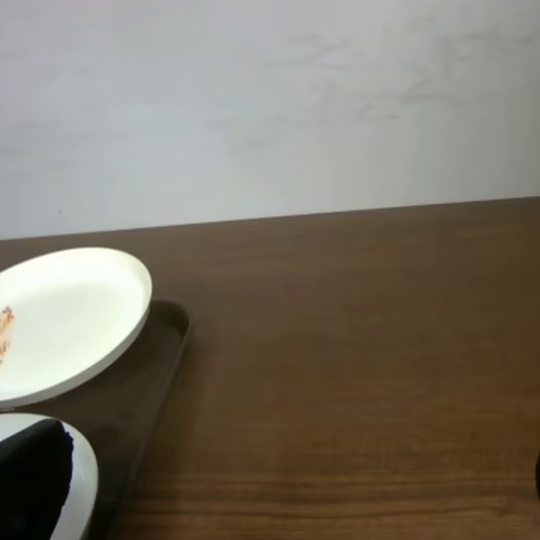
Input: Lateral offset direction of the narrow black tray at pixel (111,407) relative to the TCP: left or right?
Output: Left.
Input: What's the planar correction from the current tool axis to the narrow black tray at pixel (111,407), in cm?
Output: The gripper should go 14.0 cm left and 16.8 cm down.
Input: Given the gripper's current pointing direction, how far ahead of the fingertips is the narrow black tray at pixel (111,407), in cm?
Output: 20.6 cm ahead.
